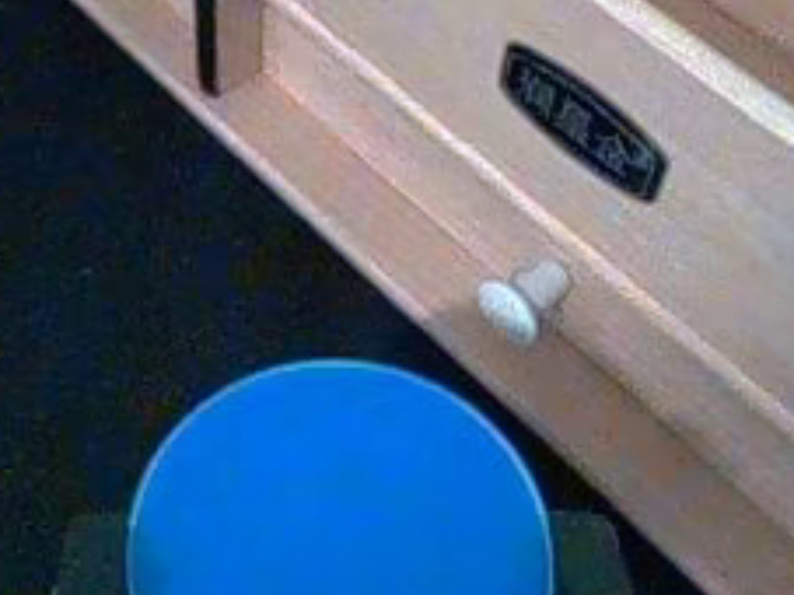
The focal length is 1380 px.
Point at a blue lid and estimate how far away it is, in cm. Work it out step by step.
Pixel: (341, 568)
Edges: (131, 565), (550, 565)
Apparent span = 550 - 131 = 419 px
Real span ≈ 4.6 cm
Distance = focal length × real span / apparent span = 1380 × 4.6 / 419 = 15.2 cm
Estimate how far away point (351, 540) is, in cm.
15.3
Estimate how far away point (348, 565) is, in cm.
15.2
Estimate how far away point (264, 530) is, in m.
0.15
